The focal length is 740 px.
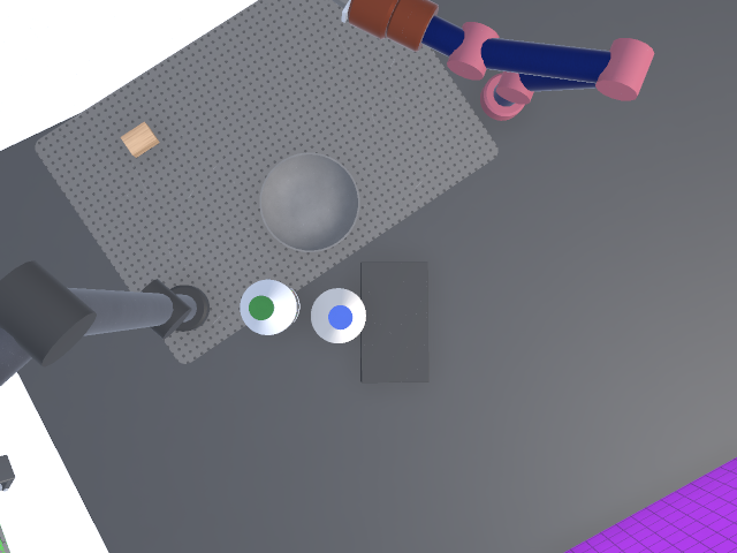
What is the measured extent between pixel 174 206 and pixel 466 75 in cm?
50.5

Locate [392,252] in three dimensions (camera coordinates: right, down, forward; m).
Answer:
(0.039, -0.039, 1.206)

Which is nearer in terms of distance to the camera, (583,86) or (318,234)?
(583,86)

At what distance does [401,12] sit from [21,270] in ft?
2.139

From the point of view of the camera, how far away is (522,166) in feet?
4.018

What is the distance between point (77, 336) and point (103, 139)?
0.689 m

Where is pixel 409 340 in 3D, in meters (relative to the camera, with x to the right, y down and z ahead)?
(0.066, 0.103, 1.180)

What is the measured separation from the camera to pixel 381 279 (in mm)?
1180

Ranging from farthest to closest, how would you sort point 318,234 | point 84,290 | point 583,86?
point 318,234 → point 583,86 → point 84,290

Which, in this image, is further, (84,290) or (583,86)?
(583,86)

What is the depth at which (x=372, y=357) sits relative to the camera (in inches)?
46.26

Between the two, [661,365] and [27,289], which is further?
[661,365]

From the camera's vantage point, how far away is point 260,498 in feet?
3.867

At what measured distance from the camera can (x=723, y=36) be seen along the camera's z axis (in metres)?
1.255

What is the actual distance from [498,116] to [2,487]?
2.885 feet

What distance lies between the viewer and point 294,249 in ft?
3.784

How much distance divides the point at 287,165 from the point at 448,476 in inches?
22.30

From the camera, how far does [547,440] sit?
121.1 cm

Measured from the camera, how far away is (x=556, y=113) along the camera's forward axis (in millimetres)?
1232

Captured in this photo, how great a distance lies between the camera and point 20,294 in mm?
536

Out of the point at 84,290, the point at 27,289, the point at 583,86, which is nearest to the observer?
the point at 27,289

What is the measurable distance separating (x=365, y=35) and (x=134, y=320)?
0.672 metres

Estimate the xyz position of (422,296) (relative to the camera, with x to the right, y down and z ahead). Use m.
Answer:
(0.086, 0.032, 1.183)
